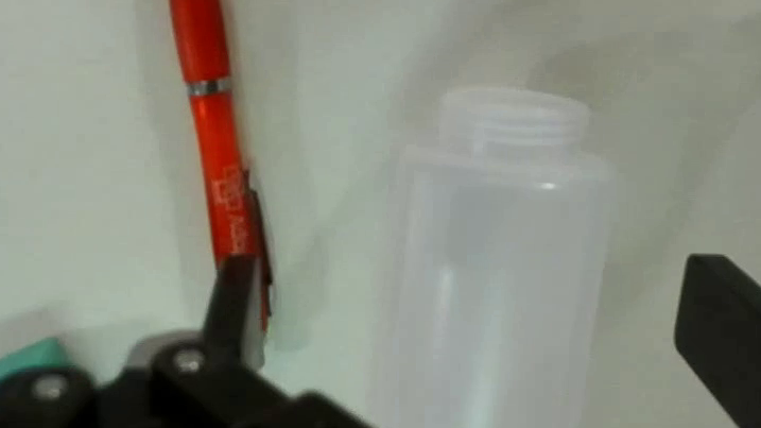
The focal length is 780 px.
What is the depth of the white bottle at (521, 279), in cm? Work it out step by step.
Actual size ≈ 6.1 cm
Edges: (391, 265), (600, 288)
Size in the image = √((600 - 391)² + (288 - 265)²) = 210 px
Depth = focal length × actual size / size in the image = 780 × 6.1 / 210 = 22.7 cm
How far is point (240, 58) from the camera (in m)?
0.22
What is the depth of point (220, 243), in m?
0.22
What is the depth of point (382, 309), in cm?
23.9
